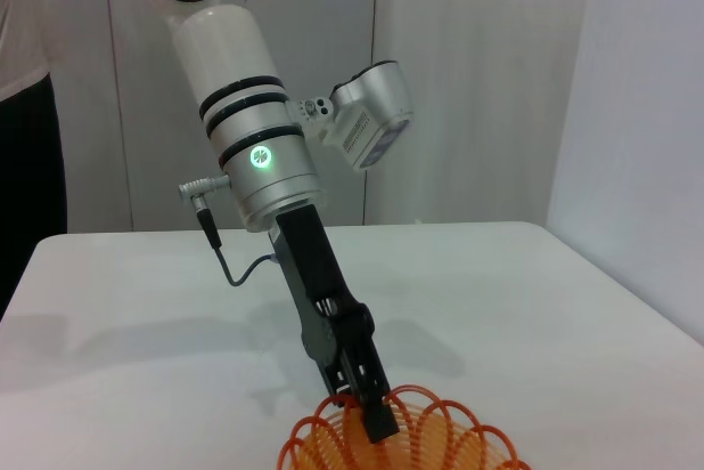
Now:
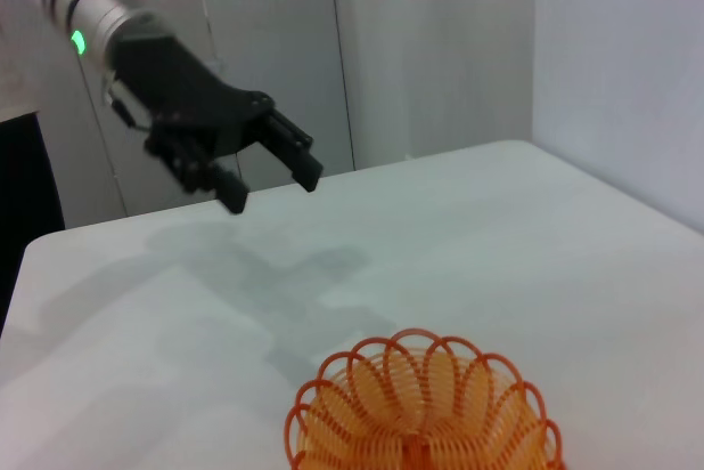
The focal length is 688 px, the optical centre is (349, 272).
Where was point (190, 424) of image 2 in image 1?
[174, 441]
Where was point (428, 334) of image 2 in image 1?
[428, 393]
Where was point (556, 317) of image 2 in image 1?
[550, 402]
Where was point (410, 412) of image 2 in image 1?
[397, 468]
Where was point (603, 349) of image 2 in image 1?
[593, 442]
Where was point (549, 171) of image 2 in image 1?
[560, 259]
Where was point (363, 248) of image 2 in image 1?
[370, 298]
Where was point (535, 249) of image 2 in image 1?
[538, 331]
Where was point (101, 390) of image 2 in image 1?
[91, 390]
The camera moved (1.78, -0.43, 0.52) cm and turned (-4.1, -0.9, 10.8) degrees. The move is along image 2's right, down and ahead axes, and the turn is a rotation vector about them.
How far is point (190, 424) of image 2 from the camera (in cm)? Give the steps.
In image 1: (174, 441)
Lens distortion: small
Corrected for the turn = (174, 441) rotated by (4.1, 0.9, -10.8) degrees = (218, 417)
Parallax in x = 218 - 190 = 28 px
Pixels from centre = 218 - 349 = -131 px
Depth = (focal length * move right - pixels from centre * move ahead) / parallax = (688 * 1.78 - (-131) * 0.52) / 28 = (1224.64 - (-68.12)) / 28 = 1292.76 / 28 = 46.2 cm
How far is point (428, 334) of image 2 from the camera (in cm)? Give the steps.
In image 1: (428, 393)
Lens distortion: small
Corrected for the turn = (428, 393) rotated by (4.1, 0.9, -10.8) degrees = (455, 326)
Parallax in x = 455 - 428 = 27 px
Pixels from centre = 455 - 349 = 106 px
Depth = (focal length * move right - pixels from centre * move ahead) / parallax = (688 * 1.78 - 106 * 0.52) / 27 = (1224.64 - 55.12) / 27 = 1169.52 / 27 = 43.3 cm
